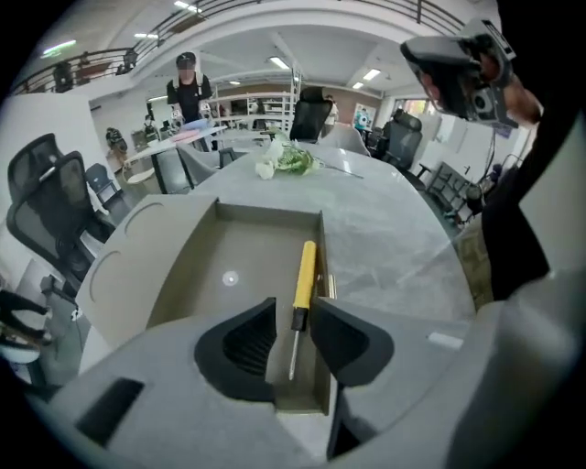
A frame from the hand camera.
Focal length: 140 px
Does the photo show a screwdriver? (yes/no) yes
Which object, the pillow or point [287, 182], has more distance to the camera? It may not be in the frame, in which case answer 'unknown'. unknown
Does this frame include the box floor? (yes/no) yes
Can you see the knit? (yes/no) no
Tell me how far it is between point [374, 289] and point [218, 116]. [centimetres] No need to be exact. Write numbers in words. four hundred thirty-four centimetres
